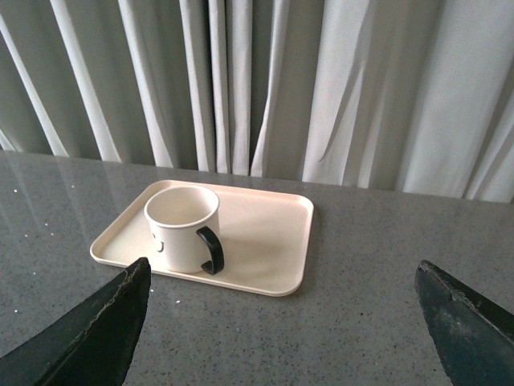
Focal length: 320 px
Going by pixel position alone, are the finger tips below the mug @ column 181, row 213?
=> Yes.
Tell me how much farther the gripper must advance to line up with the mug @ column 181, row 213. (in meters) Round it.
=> 0.32 m.
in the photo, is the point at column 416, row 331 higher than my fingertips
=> No.
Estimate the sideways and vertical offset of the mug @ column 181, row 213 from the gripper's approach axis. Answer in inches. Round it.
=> Left by 5 in; down by 7 in.
